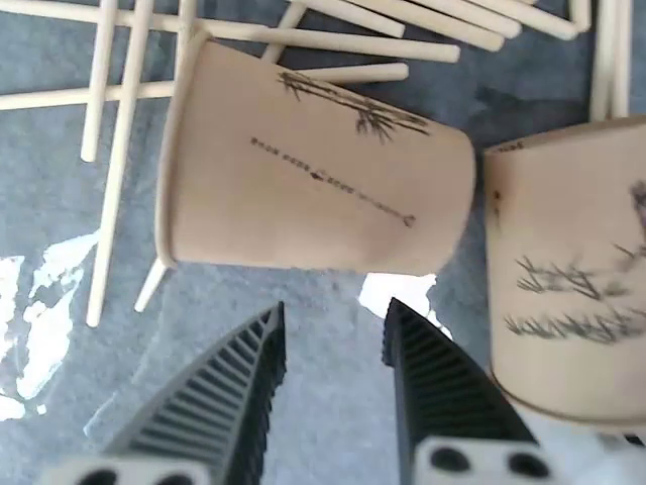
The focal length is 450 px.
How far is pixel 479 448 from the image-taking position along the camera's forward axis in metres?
0.072

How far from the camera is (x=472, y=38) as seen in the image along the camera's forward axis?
0.166m

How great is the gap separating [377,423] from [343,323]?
59 mm

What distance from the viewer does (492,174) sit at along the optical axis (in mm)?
152

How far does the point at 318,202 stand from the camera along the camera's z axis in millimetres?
135

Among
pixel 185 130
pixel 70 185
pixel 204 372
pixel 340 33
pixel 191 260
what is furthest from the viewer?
pixel 70 185

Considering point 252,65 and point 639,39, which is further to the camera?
point 639,39

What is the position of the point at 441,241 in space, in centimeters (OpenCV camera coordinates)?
(3.8, -0.1, 14.3)

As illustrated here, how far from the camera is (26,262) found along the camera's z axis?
22.2cm

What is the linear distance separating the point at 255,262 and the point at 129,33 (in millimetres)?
110

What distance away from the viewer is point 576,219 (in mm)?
130

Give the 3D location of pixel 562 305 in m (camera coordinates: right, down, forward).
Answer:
(0.072, 0.018, 0.136)

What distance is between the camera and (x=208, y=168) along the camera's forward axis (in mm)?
126

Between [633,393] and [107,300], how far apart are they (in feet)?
0.711

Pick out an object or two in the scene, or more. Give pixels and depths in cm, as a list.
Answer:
- grey mat (333, 403): 23.0 cm

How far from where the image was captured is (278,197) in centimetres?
13.3

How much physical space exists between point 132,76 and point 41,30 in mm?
41

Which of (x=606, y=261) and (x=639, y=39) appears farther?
(x=639, y=39)
